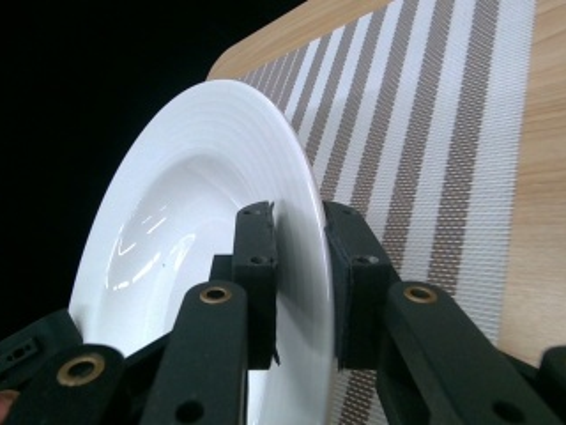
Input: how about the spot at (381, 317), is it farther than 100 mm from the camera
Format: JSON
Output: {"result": false}
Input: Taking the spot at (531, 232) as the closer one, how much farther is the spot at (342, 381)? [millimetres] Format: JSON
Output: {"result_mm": 21}
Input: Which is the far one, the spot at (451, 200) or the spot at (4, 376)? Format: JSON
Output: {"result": "spot at (4, 376)"}
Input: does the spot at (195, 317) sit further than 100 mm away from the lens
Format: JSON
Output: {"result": false}
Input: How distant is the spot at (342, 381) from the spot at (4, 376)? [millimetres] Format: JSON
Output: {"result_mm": 182}
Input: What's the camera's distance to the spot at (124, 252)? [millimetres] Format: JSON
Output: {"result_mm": 218}
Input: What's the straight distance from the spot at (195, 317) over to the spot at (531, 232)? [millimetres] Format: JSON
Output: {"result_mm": 119}
